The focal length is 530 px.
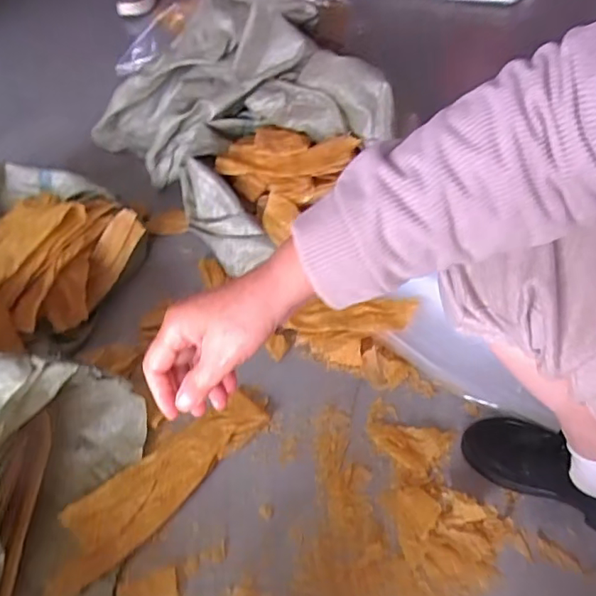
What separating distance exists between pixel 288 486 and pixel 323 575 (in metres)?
0.12

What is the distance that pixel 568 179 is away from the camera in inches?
12.39

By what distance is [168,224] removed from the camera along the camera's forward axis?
1137 millimetres

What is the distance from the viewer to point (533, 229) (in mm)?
344

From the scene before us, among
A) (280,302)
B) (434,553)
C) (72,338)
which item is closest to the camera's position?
(280,302)

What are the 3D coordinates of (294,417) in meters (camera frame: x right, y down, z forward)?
(-0.004, 0.181, 0.780)

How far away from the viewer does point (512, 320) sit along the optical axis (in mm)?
392

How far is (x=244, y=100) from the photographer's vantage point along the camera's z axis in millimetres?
1013

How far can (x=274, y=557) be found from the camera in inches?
25.52

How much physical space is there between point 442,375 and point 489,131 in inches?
20.97

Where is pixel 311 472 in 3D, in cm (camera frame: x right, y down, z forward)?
(2.0, 24.3, 71.6)

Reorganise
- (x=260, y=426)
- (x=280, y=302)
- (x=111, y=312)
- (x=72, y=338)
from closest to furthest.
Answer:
(x=280, y=302), (x=260, y=426), (x=72, y=338), (x=111, y=312)

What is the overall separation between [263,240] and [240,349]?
58.3cm

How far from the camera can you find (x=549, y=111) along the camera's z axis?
308 mm

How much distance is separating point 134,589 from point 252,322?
1.551 ft

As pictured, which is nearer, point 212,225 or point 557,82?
point 557,82

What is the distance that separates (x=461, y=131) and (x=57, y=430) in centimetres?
69.2

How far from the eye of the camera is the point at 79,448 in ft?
2.54

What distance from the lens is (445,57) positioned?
1.61 meters

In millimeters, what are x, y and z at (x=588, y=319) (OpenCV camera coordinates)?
(203, 15, 357)

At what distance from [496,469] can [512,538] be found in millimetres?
86

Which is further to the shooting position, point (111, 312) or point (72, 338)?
point (111, 312)

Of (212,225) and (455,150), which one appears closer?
(455,150)
